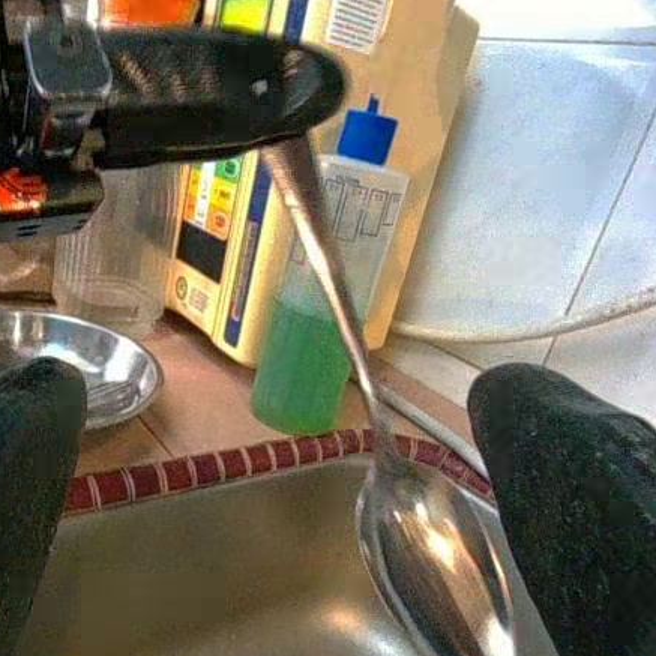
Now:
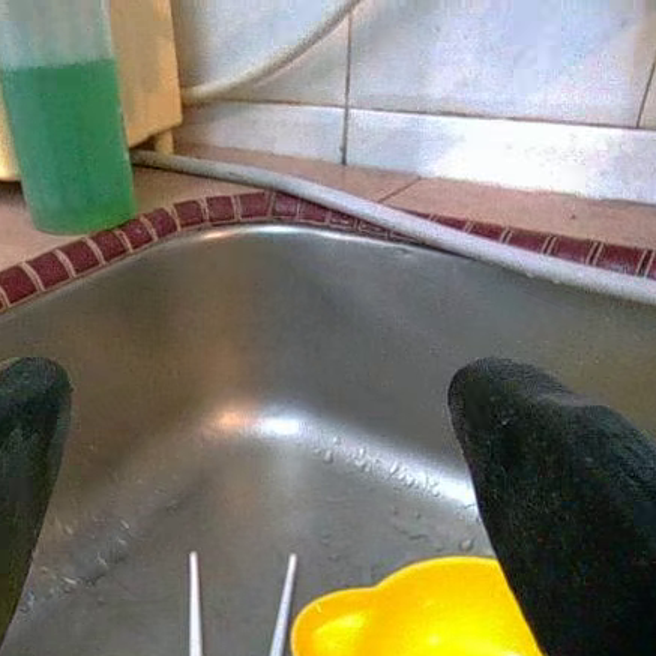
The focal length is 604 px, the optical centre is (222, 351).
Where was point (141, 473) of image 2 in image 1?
[255, 638]
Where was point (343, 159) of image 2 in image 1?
hidden
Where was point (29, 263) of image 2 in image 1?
[247, 449]
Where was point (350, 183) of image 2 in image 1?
hidden
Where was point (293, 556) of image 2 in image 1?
out of view
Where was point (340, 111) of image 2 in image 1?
hidden
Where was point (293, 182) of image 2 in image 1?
[467, 452]
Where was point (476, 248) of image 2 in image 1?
hidden
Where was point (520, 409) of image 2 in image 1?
on the gripper
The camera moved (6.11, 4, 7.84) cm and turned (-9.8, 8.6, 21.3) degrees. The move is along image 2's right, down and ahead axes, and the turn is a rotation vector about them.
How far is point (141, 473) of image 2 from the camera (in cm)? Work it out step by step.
Same point in image 1: (255, 638)
Lens distortion: small
Corrected for the turn = (255, 638) rotated by (9.8, -8.6, -21.3) degrees = (244, 507)
Disparity in x = 244 - 141 = 103 px
Pixels from centre = 244 - 222 = 22 px
Depth = (focal length * move right - pixels from centre * move ahead) / disparity = (604 * 6.11 - 22 * 7.84) / 103 = (3690.44 - 172.48) / 103 = 3517.96 / 103 = 34.2 cm
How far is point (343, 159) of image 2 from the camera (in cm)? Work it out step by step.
Same point in image 1: hidden, so can't triangulate
Depth: about 38.8 cm
